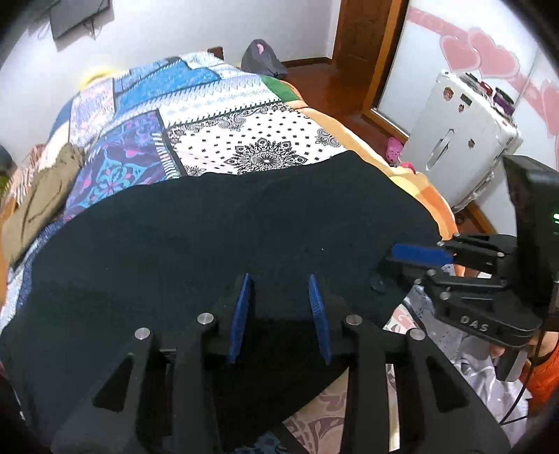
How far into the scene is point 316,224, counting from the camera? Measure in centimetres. From where the picture was taken, point 316,224 is about 17.1cm away.
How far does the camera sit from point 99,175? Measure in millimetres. The distance between the lens and point 99,175 is 222mm.
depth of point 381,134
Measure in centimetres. Seen from the camera, point 381,134 lies at a depth of 113.1cm.
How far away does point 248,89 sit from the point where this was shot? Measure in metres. Point 248,89 lies at roughly 0.364m from the camera.
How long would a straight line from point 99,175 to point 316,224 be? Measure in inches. In the real scene, point 99,175 and point 316,224 are separated by 12.0in, point to point.
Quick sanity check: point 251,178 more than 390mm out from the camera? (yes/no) no
